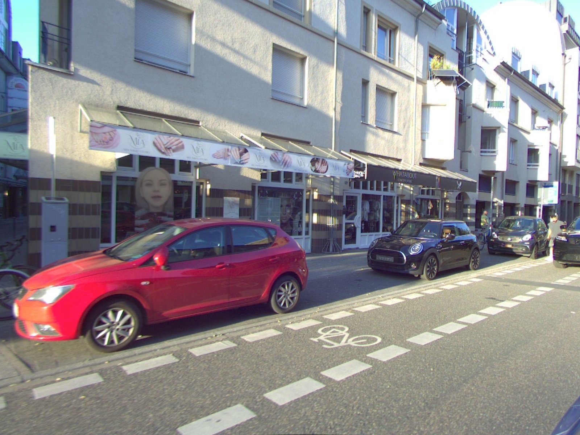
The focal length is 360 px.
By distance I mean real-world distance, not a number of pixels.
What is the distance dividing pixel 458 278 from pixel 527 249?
6230 mm

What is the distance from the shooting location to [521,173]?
24.4 metres

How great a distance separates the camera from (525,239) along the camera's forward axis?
510 inches

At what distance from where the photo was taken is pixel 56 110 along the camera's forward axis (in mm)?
7766

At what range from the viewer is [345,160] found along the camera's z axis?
11.4 metres

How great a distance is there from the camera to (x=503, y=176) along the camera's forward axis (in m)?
22.4

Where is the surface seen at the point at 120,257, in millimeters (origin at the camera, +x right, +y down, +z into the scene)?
(-2120, 483, 4619)

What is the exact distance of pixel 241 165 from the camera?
29.8 ft

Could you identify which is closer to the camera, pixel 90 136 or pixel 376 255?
pixel 90 136

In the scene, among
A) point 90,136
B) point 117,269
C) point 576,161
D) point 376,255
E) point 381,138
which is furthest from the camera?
point 576,161

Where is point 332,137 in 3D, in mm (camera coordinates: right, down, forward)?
(1528, -2743, 12770)

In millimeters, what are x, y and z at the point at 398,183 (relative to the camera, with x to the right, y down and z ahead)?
(4847, -1463, 15765)

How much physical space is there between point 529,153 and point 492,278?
2505cm

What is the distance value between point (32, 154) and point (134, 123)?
2192 millimetres

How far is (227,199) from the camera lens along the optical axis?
1029 cm

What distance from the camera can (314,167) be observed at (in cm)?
1056

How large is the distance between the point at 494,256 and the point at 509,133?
1093cm

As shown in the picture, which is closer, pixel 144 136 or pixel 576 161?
pixel 144 136

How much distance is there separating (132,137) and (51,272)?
3871 mm

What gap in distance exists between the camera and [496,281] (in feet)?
27.0

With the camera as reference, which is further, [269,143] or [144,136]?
[269,143]

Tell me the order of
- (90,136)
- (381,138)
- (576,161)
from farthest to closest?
1. (576,161)
2. (381,138)
3. (90,136)

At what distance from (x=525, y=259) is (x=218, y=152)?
11.0 m
